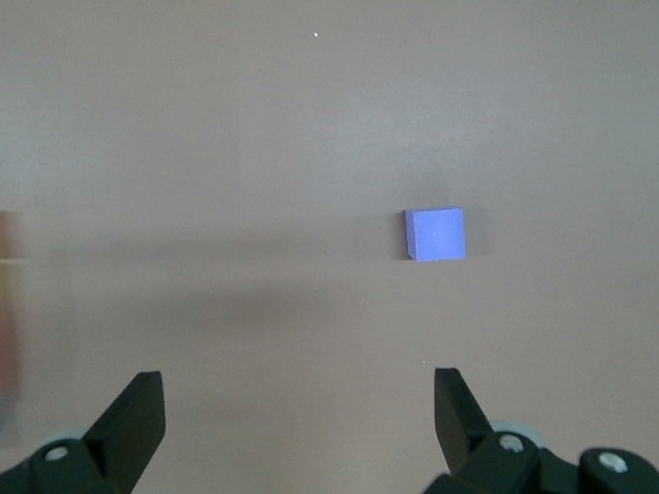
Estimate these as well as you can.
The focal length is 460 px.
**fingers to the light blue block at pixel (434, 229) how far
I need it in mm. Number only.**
411

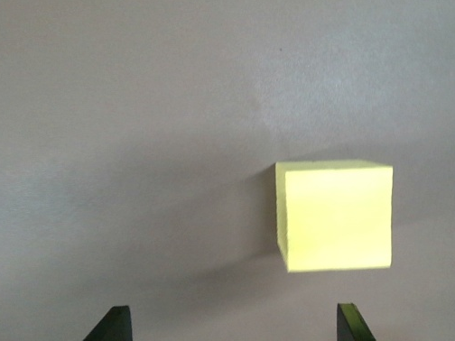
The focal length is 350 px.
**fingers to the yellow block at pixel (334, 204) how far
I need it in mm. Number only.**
83

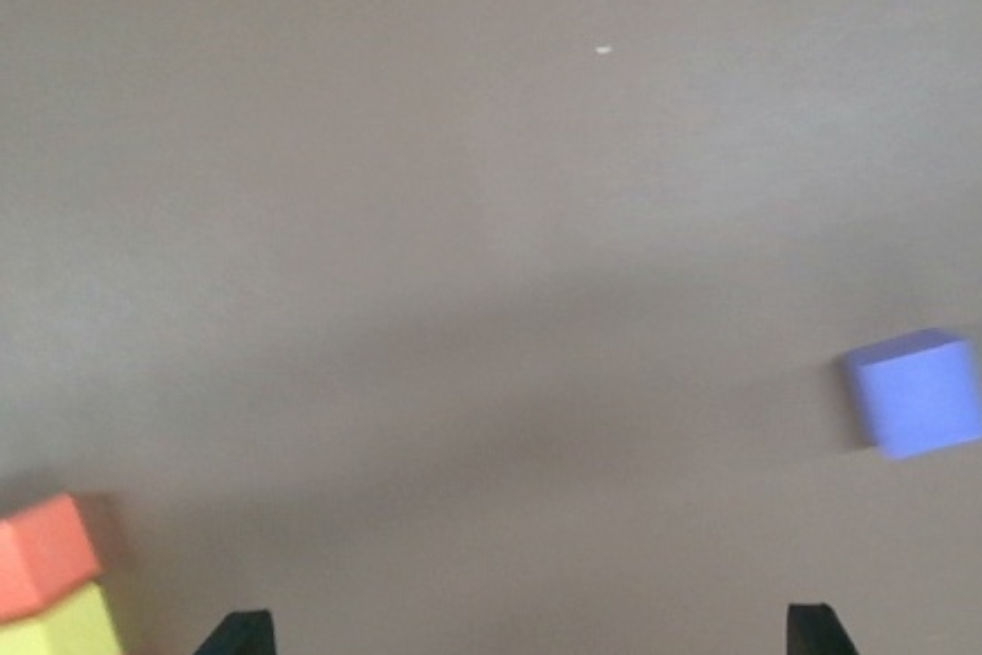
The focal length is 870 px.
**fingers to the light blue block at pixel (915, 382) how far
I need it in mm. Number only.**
407

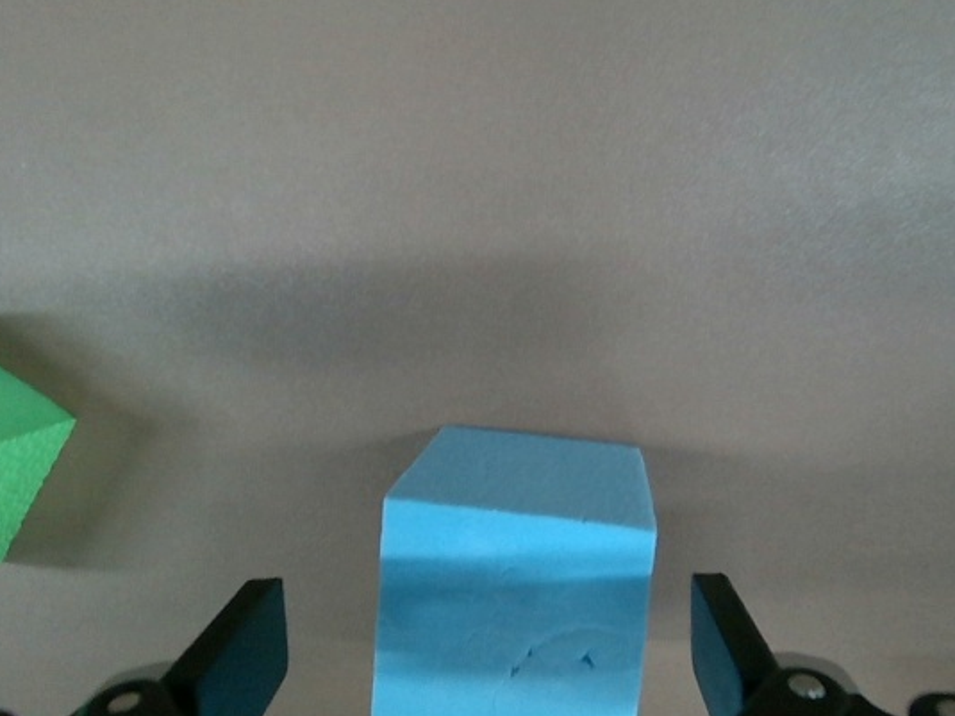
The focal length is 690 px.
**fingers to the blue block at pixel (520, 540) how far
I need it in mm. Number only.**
29

